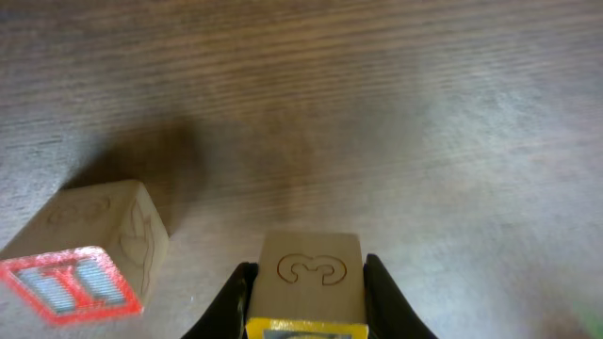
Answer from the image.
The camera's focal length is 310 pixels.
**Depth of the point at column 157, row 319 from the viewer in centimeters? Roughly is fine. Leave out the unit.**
15

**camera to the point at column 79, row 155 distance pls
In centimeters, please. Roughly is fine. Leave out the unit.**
10

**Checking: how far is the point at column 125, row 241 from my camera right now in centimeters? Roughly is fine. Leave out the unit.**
9

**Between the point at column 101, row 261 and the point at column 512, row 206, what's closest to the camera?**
point at column 101, row 261

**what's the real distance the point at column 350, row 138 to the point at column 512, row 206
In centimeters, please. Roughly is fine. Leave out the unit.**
8

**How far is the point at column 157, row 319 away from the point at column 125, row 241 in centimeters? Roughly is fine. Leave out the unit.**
8

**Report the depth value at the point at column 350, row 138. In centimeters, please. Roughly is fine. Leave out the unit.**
10

